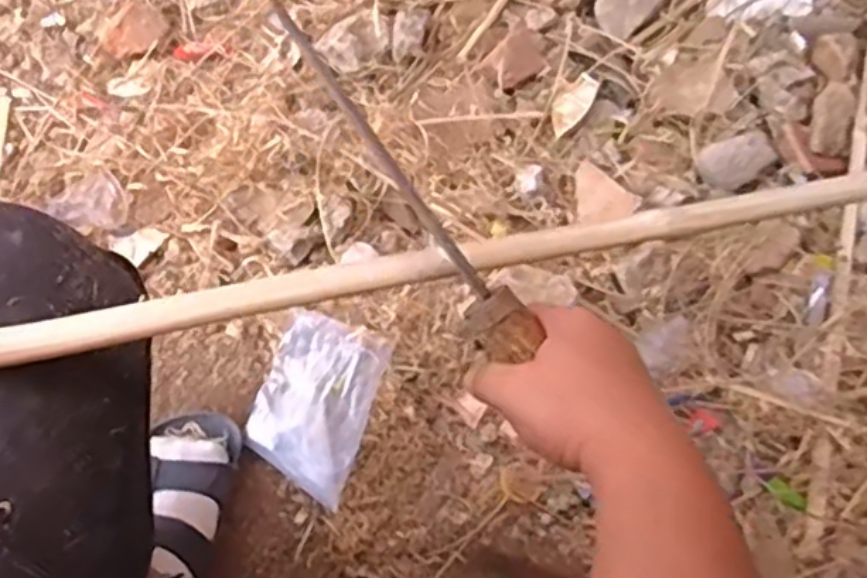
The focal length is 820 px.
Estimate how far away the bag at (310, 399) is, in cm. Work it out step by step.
Opposite edges: (364, 328), (303, 491)
True size ≈ 16.9 cm
Size in the image = √((364 − 303)² + (491 − 328)²) = 174 px
Depth = focal length × true size / size in the image = 820 × 16.9 / 174 = 79.6 cm
